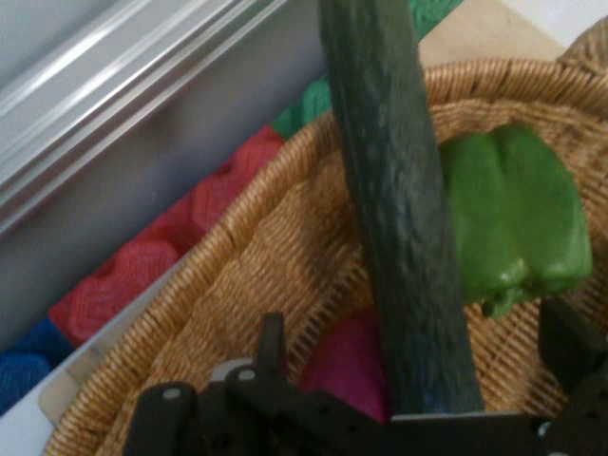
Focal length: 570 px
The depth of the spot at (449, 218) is 8.8in.
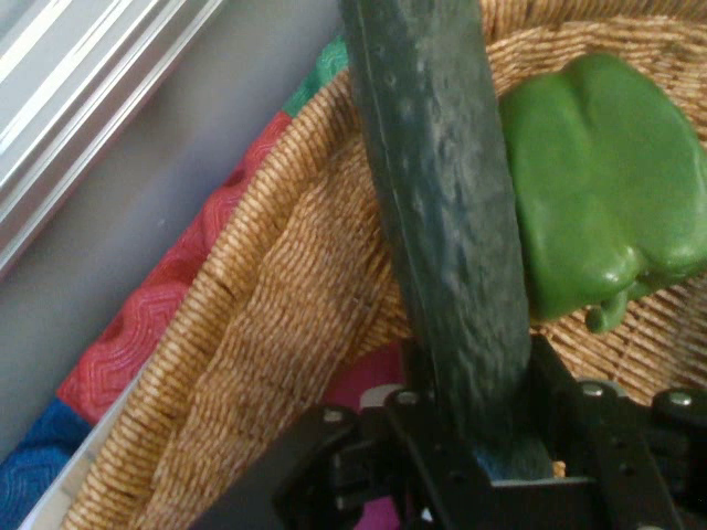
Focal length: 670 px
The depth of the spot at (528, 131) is 8.4in.
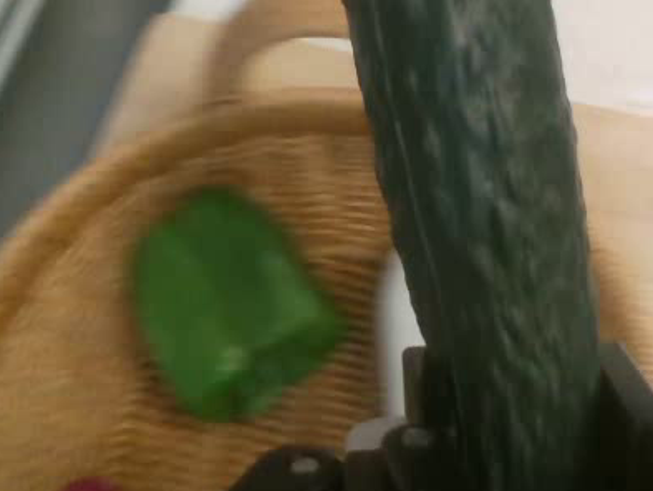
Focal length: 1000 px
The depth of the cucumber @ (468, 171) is 5.8in.
